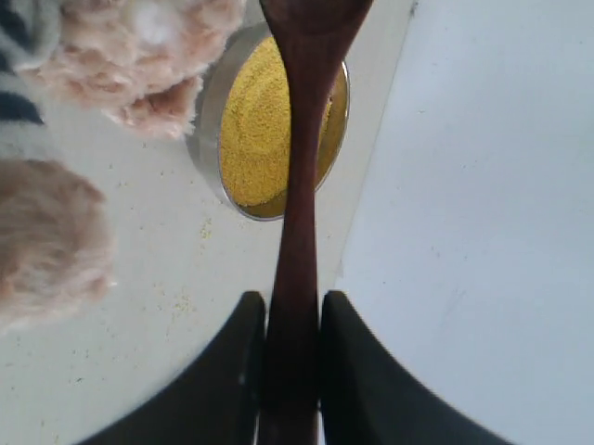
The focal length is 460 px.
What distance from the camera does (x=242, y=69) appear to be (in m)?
0.286

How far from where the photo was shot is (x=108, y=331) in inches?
13.24

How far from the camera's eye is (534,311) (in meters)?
0.454

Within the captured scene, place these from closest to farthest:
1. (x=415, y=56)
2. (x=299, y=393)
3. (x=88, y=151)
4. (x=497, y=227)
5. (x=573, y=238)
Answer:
(x=299, y=393), (x=88, y=151), (x=573, y=238), (x=497, y=227), (x=415, y=56)

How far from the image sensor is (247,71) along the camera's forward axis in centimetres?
29.2

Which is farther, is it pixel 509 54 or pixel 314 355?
pixel 509 54

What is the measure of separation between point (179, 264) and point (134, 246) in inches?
1.98

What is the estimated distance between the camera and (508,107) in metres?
0.460

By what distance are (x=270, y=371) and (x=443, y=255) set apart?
452mm

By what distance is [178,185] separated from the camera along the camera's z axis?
343 mm

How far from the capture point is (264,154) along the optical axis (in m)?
0.340

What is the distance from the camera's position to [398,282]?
55.1 centimetres

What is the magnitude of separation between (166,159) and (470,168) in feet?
1.053

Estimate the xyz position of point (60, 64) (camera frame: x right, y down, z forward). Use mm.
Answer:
(-79, -47, 156)

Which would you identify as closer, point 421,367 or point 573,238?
point 573,238

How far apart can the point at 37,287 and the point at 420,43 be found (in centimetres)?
49.9

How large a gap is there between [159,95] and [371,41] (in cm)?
33.9

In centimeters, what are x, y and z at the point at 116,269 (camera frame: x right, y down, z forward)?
(-12.6, 4.7, 32.4)

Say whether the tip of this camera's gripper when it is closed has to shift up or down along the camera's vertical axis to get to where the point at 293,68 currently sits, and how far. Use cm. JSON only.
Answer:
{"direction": "up", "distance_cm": 6.5}

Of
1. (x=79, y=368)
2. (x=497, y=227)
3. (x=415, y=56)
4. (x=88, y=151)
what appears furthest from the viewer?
(x=415, y=56)

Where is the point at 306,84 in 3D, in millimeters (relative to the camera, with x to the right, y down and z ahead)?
(3, -29, 112)

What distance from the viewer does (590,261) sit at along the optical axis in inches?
16.52

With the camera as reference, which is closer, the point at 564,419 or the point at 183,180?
the point at 183,180

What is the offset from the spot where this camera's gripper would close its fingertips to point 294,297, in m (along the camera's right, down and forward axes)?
(0.000, -0.012, -0.022)

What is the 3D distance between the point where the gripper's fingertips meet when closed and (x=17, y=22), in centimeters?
11.5

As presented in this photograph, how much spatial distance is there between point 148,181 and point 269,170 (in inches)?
3.52

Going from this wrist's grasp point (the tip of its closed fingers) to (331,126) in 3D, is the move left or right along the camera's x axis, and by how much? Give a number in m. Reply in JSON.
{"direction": "right", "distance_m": 0.031}
